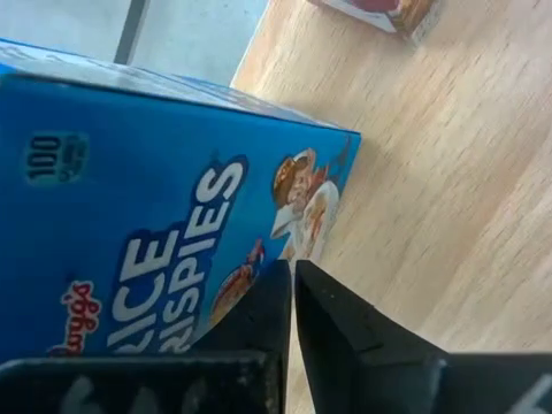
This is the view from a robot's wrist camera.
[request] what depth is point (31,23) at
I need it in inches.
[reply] About 67.1 in from the camera.
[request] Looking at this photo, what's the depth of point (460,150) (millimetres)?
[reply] 125 mm.
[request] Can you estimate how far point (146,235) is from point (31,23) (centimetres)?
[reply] Close to 217.9 cm.
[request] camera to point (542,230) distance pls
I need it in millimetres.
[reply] Point (542,230) sits about 118 mm away.
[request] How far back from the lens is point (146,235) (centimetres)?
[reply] Depth: 6.3 cm.
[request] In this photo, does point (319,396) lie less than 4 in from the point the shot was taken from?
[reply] Yes.
